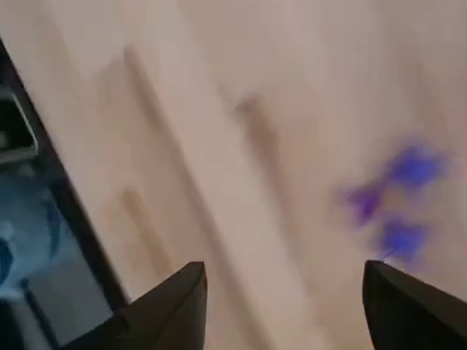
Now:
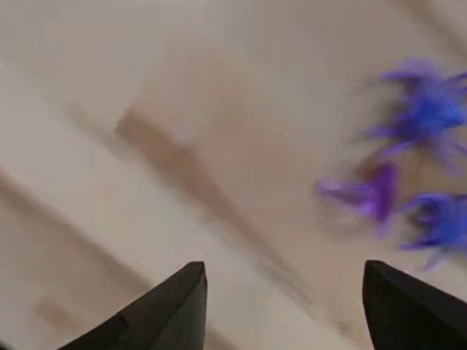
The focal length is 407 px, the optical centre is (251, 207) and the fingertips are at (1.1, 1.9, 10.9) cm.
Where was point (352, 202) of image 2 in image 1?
[350, 202]
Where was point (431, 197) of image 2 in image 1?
[397, 218]
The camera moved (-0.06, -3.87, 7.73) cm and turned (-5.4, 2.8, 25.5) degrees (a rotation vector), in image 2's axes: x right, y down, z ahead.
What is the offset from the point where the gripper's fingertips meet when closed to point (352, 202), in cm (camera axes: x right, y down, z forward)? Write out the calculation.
Same point in image 1: (350, 202)
Lens distortion: small
With the camera's turn undone = (350, 202) rotated by (5.4, -2.8, -25.5) degrees = (311, 127)
Disparity in y = 127 − 202 = -75 px
Pixels from centre = 127 − 207 = -80 px
Depth = (focal length × move down − pixels from centre × move ahead) ÷ disparity = (407 × (-3.87) − (-80) × 7.73) ÷ (-75) = (-1575.09 − (-618.4)) ÷ (-75) = -956.69 ÷ (-75) = 12.8 cm
Right of the camera = (x − centre x) × depth ÷ focal length = (352 − 251) × 12.8 ÷ 407 = 3.2 cm
Down from the camera = (y − centre y) × depth ÷ focal length = (202 − 207) × 12.8 ÷ 407 = -0.2 cm
Offset = (right, down, depth) − fingertips = (3.2, -0.2, 12.8) − (1.1, 1.9, 10.9) = (2.1, -2.1, 1.9) cm
Between the fingers? no
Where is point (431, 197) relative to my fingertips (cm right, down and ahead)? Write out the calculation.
Same point in image 1: (397, 218)
Lens distortion: small
With the camera's turn undone = (397, 218) rotated by (5.4, -2.8, -25.5) degrees = (359, 122)
Disparity in y = 122 − 197 = -75 px
Pixels from centre = 122 − 207 = -85 px
Depth = (focal length × move down − pixels from centre × move ahead) ÷ disparity = (407 × (-3.87) − (-85) × 7.73) ÷ (-75) = (-1575.09 − (-657.05)) ÷ (-75) = -918.04 ÷ (-75) = 12.2 cm
Right of the camera = (x − centre x) × depth ÷ focal length = (431 − 251) × 12.2 ÷ 407 = 5.4 cm
Down from the camera = (y − centre y) × depth ÷ focal length = (197 − 207) × 12.2 ÷ 407 = -0.3 cm
Offset = (right, down, depth) − fingertips = (5.4, -0.3, 12.2) − (1.1, 1.9, 10.9) = (4.3, -2.2, 1.3) cm
Between the fingers? no
